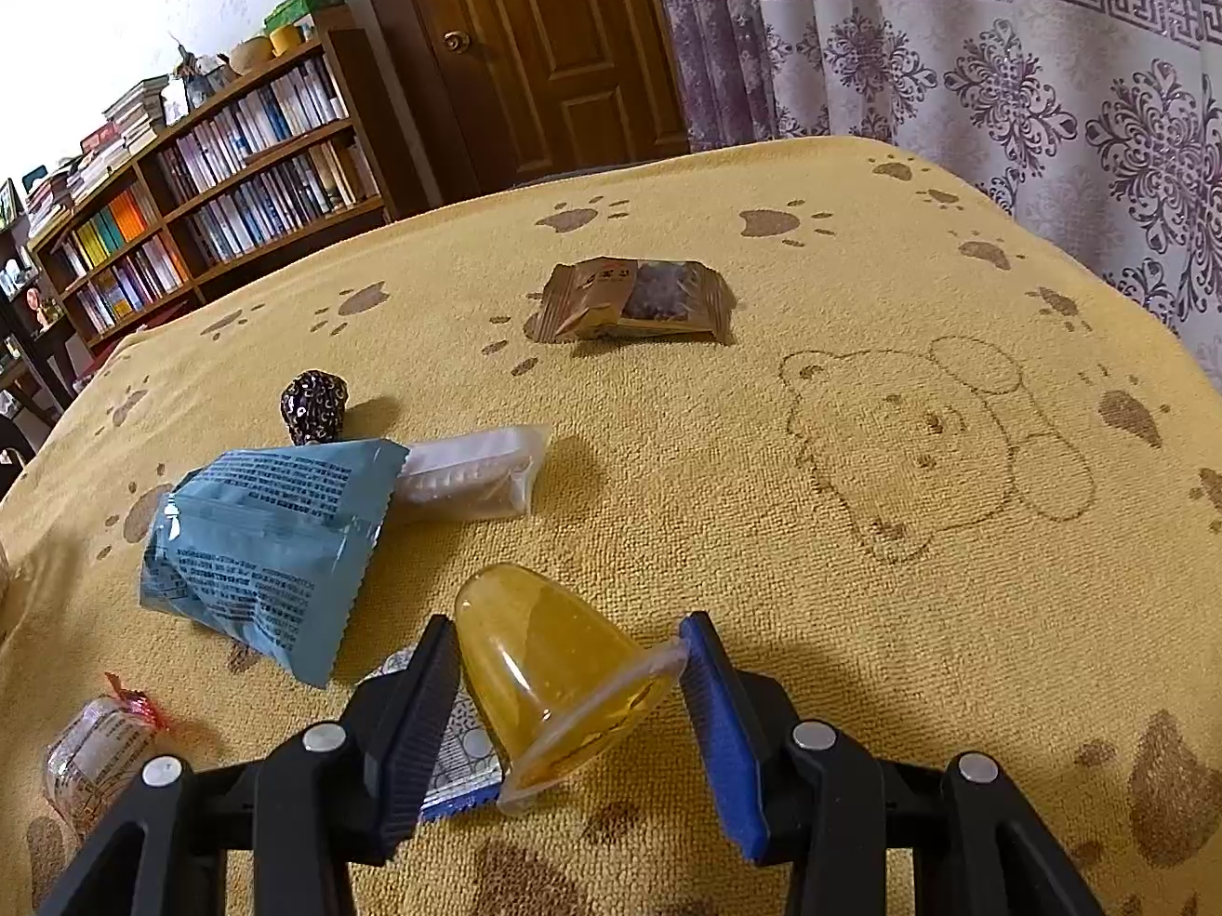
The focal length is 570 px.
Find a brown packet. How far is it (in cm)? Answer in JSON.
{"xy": [597, 297], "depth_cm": 23.1}
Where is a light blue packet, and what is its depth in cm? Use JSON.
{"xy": [260, 544], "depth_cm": 15.0}
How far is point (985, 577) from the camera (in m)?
0.122
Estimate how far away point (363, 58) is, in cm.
121.2
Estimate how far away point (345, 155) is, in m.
1.330
